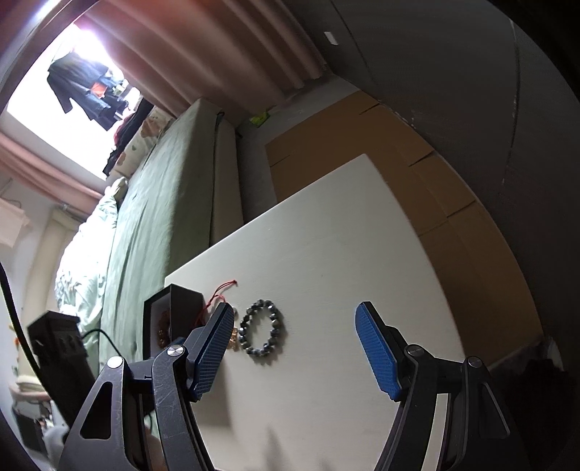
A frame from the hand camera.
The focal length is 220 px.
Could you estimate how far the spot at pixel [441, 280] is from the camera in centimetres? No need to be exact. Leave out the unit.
51

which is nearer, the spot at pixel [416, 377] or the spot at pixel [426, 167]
spot at pixel [416, 377]

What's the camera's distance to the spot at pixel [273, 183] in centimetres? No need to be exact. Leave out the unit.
105

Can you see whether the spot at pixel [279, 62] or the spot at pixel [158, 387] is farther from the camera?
spot at pixel [279, 62]

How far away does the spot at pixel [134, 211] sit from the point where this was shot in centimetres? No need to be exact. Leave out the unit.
86

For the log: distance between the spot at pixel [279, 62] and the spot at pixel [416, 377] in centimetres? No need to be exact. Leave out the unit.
158

